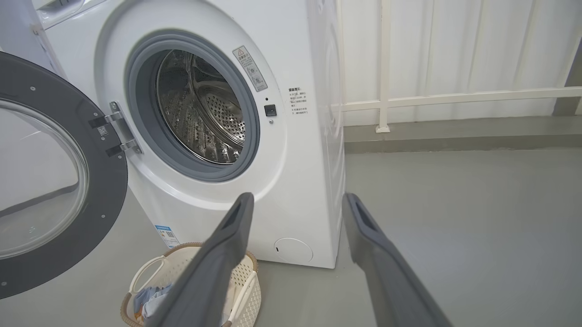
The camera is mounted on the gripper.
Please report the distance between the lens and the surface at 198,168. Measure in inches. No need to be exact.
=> The camera sees the surface at 198,168 at a depth of 22 in.
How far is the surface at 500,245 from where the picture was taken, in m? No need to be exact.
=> The range from the camera to the surface at 500,245 is 0.55 m.
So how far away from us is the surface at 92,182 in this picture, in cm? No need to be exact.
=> The surface at 92,182 sits 47 cm from the camera.
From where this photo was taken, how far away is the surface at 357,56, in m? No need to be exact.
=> The estimated depth of the surface at 357,56 from the camera is 1.00 m.
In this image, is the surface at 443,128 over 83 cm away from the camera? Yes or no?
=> Yes.
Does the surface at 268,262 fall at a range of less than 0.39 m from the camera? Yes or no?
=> No.
